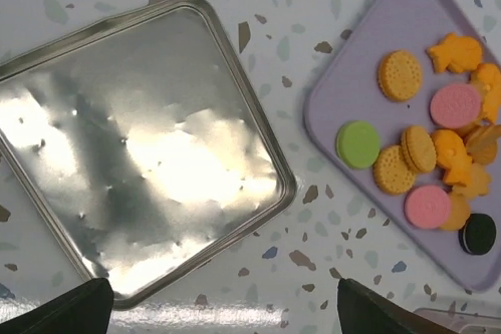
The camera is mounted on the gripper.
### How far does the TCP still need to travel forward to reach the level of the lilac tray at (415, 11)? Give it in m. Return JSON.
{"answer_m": 0.333}

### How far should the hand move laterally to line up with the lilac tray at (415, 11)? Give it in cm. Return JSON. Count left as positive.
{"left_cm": -18.2}

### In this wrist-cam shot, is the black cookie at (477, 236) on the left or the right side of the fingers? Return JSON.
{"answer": "right"}

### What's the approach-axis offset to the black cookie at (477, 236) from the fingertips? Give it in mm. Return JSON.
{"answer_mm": 184}

